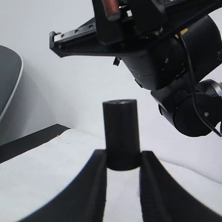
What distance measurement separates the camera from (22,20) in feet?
2.58

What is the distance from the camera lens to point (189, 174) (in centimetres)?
70.7

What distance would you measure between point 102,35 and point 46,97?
0.72 meters

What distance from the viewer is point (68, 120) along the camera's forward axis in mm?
861

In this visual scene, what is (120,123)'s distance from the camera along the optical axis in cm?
11.0

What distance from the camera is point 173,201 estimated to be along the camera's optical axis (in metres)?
0.07

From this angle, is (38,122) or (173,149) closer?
(173,149)

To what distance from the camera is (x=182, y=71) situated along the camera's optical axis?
0.27m

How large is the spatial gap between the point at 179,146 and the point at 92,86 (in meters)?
0.34

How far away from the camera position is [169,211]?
67mm

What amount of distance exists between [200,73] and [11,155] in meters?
0.55

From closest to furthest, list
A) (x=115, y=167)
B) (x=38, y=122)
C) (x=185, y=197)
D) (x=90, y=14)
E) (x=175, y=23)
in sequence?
(x=185, y=197) → (x=115, y=167) → (x=175, y=23) → (x=90, y=14) → (x=38, y=122)

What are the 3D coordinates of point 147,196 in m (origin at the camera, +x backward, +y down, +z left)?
(-0.095, 0.035, -0.015)

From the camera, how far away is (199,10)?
189 mm

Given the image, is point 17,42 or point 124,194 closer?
point 124,194

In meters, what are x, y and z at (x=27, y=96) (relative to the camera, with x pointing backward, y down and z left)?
(-0.892, -0.057, 0.319)

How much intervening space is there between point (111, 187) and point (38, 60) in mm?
512

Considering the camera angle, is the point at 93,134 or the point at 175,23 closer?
the point at 175,23

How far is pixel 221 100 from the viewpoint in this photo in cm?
26.8

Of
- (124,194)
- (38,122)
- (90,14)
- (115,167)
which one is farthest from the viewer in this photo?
(38,122)

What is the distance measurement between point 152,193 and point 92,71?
0.70 metres

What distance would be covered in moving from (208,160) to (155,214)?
0.68m

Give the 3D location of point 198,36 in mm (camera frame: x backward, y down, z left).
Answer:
(-256, -85, -100)
